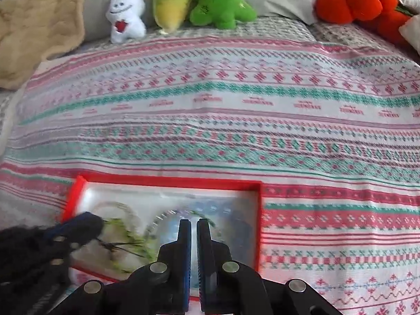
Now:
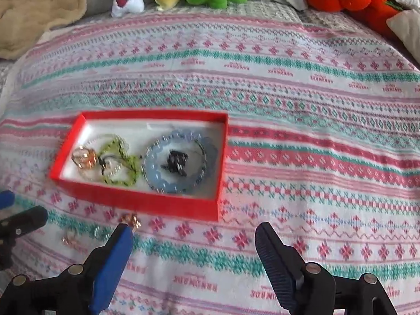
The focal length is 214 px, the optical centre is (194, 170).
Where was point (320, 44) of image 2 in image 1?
[344, 66]
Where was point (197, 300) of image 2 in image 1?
out of view
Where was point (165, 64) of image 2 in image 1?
[175, 102]
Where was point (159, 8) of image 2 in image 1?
[162, 31]
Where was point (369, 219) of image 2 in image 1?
[405, 273]
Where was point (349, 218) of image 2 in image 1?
[387, 278]
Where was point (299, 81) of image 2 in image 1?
[328, 115]
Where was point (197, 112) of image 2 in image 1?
[220, 179]
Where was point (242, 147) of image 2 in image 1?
[275, 210]
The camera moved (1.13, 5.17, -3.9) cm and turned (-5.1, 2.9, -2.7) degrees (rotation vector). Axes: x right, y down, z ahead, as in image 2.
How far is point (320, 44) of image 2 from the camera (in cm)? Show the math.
Match in image 1: (344, 66)
Lens distortion: too large to triangulate
Estimated depth ≈ 30.1 cm
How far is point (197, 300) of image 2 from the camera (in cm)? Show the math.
Match in image 1: out of view, so can't triangulate
Estimated depth ≈ 16.7 cm
